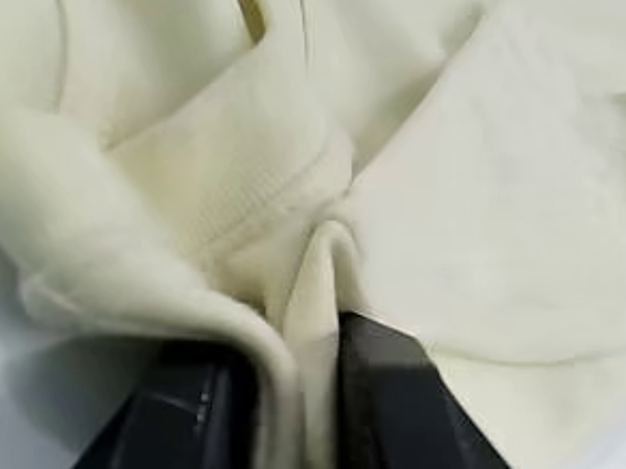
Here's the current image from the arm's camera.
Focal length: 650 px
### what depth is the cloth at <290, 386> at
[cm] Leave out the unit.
7.3

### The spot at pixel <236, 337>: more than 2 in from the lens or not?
yes

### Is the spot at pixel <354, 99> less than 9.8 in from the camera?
yes

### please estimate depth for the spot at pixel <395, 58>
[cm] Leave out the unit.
15.3

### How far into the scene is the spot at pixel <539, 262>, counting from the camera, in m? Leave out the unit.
0.153

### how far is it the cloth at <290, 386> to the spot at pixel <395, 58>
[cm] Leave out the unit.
10.1

